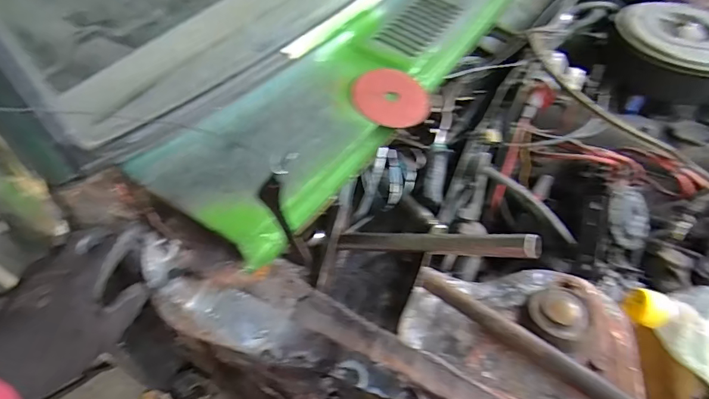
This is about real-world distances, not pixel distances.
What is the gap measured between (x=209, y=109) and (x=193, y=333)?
0.900 feet

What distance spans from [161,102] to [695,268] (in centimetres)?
86.3

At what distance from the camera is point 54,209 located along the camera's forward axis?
1.669 ft

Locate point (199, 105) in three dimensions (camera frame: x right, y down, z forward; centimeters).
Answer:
(-18.6, -11.3, 54.7)

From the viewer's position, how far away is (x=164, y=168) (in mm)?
506

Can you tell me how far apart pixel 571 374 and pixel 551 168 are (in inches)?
21.83

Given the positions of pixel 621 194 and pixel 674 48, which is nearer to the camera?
pixel 621 194

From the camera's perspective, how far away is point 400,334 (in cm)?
51.0

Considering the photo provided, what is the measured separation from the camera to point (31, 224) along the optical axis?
0.516 metres

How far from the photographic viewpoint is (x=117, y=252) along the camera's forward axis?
453 millimetres

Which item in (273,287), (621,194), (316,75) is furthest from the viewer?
(621,194)

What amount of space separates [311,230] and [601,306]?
357mm

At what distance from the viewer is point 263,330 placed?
1.850 ft

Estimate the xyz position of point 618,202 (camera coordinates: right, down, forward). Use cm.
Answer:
(41.4, 0.4, 71.4)

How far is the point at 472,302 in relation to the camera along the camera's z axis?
1.623 ft

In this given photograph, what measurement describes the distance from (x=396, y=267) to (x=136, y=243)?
30.4cm

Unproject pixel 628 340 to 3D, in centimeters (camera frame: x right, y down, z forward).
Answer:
(28.9, 14.9, 48.1)

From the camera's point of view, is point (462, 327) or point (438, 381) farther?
point (462, 327)

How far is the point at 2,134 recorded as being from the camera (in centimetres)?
48.7

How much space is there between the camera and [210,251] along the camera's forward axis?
0.498 m

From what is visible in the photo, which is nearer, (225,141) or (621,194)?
(225,141)

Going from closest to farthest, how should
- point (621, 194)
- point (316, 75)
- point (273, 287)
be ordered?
point (273, 287) → point (316, 75) → point (621, 194)

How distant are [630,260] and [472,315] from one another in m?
0.480
